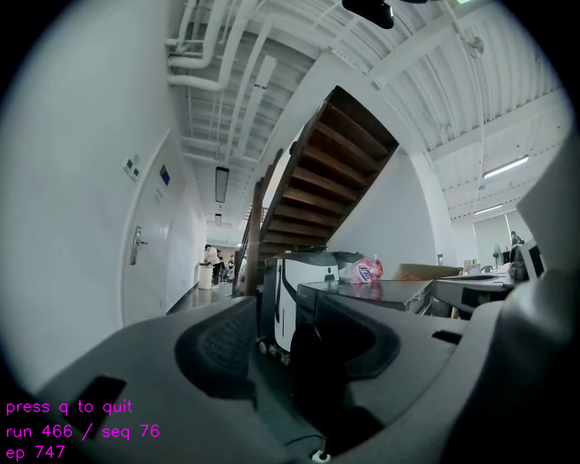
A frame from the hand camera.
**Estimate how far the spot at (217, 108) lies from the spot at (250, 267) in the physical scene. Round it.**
8ft

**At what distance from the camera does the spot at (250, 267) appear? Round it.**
7ft

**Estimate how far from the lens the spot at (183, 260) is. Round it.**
8ft

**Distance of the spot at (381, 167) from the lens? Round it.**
6ft

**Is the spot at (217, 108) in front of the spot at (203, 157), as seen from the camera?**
yes

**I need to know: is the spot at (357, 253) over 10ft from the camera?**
no

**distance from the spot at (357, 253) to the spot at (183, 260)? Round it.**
11ft

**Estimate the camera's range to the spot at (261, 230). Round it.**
7ft

